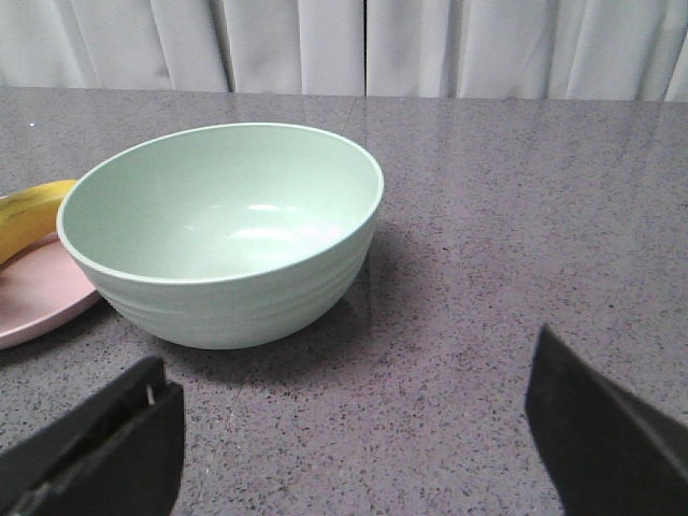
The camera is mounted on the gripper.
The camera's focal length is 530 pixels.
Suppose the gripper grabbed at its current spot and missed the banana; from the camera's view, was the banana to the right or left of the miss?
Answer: Left.
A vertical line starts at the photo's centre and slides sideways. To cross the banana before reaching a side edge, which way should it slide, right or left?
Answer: Left.
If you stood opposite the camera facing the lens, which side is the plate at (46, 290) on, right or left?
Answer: Right.
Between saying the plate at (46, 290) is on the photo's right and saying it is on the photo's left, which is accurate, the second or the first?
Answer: The second.
